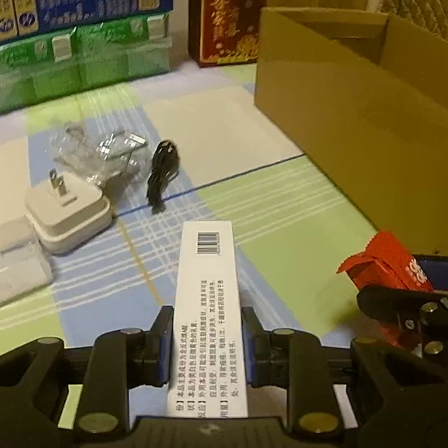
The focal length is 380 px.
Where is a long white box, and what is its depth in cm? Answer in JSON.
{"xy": [209, 301], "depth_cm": 14.2}
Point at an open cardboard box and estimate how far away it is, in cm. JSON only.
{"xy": [393, 125], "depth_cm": 24.8}
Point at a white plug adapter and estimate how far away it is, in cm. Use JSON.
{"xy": [67, 213], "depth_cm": 27.1}
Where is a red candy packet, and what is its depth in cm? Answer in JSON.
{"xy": [383, 263], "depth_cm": 17.2}
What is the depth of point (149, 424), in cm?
6.1
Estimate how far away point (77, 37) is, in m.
0.413
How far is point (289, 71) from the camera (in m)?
0.356
